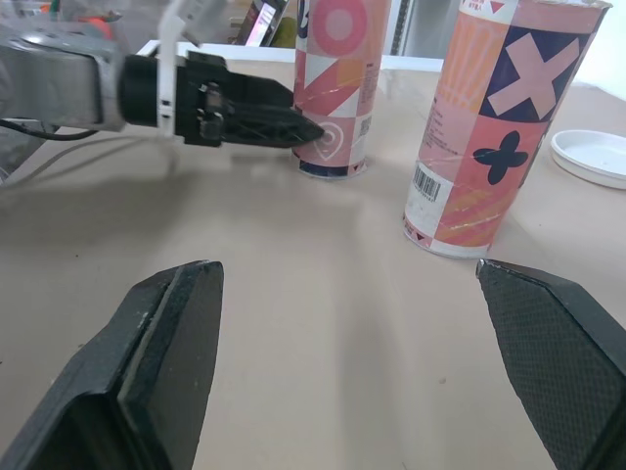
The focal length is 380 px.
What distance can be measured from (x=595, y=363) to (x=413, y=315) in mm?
154

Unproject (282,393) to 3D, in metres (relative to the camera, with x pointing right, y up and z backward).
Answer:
(-0.014, -0.070, -0.169)

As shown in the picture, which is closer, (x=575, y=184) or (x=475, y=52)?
(x=475, y=52)

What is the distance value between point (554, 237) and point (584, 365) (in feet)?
0.861

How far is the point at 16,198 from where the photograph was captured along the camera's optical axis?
26.0cm

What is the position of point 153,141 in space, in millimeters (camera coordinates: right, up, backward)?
(-146, 85, -344)

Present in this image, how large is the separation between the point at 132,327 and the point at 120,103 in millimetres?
244

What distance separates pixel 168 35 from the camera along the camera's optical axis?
0.237 m

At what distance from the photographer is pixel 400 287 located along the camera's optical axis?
0.755 ft

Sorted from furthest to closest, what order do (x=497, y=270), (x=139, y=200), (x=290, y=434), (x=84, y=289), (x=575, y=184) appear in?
(x=575, y=184)
(x=139, y=200)
(x=84, y=289)
(x=290, y=434)
(x=497, y=270)

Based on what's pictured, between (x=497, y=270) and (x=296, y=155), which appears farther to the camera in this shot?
(x=296, y=155)

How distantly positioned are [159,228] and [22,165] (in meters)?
0.140

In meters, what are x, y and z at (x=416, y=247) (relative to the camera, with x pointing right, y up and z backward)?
(0.069, -0.008, -0.262)

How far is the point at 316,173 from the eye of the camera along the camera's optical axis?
0.322 m

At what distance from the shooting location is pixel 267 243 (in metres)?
0.249

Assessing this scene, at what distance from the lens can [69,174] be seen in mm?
289

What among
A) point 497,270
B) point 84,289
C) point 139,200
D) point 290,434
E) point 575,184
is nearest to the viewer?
point 497,270

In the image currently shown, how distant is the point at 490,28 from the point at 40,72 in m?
0.258

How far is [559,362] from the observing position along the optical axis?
0.070 m

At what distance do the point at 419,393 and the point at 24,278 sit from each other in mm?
211

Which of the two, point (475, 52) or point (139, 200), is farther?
point (139, 200)

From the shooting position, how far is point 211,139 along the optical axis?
27.8 centimetres

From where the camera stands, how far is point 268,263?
23.3cm
